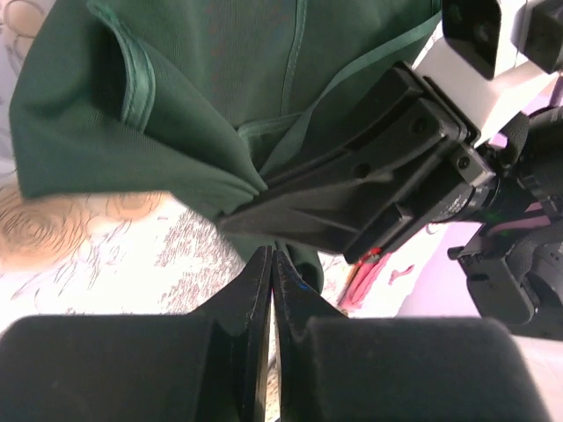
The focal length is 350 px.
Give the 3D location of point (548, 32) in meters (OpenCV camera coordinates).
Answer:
(0.102, -0.068, 0.127)

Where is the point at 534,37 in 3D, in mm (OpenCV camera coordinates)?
(99, -67, 130)

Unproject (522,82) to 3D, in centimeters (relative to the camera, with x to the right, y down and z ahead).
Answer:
(10.4, -5.5, 14.2)

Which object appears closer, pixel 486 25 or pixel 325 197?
pixel 486 25

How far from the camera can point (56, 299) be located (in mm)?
151

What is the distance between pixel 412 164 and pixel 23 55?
15.7 centimetres

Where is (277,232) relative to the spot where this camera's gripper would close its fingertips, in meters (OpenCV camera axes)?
(0.003, -0.007, 0.053)

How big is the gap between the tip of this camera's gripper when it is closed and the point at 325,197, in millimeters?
52

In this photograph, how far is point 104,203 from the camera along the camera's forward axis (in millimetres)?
148

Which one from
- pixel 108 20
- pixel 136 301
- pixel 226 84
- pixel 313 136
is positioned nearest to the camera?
pixel 108 20

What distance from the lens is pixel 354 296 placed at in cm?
43.8

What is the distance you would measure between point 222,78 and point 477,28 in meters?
0.112

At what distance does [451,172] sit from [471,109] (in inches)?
1.19

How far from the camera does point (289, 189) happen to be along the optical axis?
0.587ft

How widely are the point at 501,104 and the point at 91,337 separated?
17.6 centimetres

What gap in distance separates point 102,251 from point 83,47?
3.41 inches

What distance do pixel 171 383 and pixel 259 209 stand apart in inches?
6.09

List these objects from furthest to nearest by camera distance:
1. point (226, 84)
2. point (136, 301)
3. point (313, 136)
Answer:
point (313, 136)
point (136, 301)
point (226, 84)

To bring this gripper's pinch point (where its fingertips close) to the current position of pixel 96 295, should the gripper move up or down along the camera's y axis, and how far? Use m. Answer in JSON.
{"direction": "down", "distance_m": 0.021}

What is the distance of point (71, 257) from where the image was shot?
148 millimetres

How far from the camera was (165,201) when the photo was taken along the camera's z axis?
0.171 m

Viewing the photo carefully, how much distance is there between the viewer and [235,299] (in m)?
0.089

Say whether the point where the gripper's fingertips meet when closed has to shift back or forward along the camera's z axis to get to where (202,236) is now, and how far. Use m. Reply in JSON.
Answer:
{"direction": "forward", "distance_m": 0.053}

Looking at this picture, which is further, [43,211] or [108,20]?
[43,211]

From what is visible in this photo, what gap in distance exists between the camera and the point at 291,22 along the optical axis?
0.176 metres

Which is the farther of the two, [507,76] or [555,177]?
[555,177]

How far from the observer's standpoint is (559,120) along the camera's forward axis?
181mm
